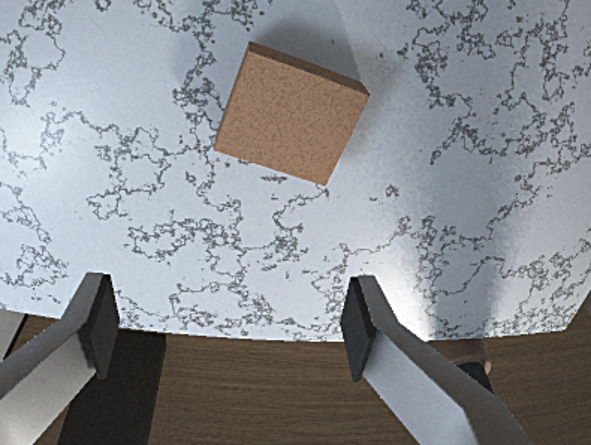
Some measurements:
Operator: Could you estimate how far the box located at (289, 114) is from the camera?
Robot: 30.9 cm
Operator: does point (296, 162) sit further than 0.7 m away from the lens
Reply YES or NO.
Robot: NO
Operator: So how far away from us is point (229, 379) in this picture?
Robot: 199.2 cm
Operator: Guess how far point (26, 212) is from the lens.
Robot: 37.4 cm
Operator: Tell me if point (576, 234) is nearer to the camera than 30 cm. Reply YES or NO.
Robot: NO
